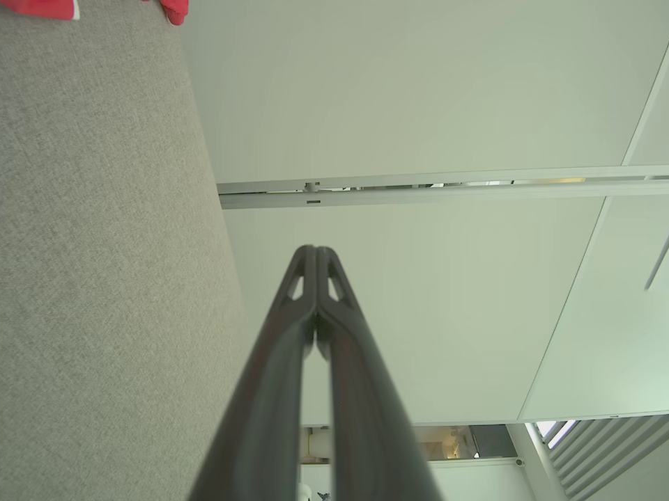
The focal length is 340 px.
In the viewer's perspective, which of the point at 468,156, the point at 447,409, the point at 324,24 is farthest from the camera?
the point at 447,409

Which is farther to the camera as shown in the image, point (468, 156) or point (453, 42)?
point (468, 156)

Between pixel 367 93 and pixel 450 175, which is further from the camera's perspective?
pixel 450 175

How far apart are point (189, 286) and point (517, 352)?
3.808 feet

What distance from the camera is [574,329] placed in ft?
3.682

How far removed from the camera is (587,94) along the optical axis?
0.736 m

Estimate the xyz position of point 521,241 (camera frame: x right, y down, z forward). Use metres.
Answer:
(0.492, -0.026, 0.940)

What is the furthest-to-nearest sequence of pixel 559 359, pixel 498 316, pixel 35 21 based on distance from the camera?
pixel 559 359 > pixel 498 316 > pixel 35 21

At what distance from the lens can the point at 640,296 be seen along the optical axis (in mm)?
1062

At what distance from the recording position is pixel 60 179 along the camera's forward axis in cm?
17.0

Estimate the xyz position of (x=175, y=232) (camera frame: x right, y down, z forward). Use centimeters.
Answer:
(-14.8, -1.7, 30.3)

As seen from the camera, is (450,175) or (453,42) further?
(450,175)

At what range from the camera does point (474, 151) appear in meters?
0.802

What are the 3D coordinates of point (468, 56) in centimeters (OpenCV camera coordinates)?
(27.0, -39.2, 69.0)

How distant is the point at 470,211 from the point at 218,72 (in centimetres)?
67.8

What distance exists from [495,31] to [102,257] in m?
0.784

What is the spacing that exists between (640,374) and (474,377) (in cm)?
57.3

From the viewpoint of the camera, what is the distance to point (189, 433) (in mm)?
329

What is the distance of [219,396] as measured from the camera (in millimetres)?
417

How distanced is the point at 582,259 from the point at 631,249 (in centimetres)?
13.0

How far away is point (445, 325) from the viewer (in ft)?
3.607

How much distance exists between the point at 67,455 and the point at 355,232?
0.779m

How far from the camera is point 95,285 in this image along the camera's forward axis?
19.9 centimetres
